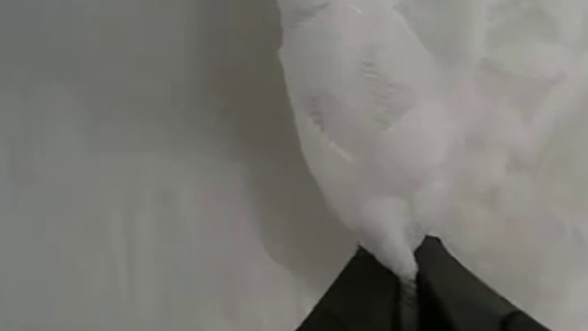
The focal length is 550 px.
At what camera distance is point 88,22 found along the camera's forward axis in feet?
0.361

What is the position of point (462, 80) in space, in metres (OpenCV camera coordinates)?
(0.043, -0.022, 0.136)

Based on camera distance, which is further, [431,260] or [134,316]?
[134,316]

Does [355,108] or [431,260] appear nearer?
[431,260]

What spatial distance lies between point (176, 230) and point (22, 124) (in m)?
0.041

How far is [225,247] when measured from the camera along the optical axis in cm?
14.2

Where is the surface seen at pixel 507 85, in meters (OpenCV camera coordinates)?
(0.057, -0.021, 0.141)

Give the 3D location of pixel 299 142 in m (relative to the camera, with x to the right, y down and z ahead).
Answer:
(0.002, -0.006, 0.134)

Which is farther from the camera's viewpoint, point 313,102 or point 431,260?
point 313,102

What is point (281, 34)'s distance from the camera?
0.400 feet

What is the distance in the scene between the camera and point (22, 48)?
10.9 cm

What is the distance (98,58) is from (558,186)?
0.135m

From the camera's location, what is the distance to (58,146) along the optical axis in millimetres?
119

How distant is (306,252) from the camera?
0.150 m

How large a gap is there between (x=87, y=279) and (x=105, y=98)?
4.5 cm

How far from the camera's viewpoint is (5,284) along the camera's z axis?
0.423ft

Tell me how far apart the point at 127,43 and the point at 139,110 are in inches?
0.57

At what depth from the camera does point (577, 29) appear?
5.56 inches

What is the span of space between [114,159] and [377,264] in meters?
0.065

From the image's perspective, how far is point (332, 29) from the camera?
121mm

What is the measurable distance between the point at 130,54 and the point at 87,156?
0.024 metres
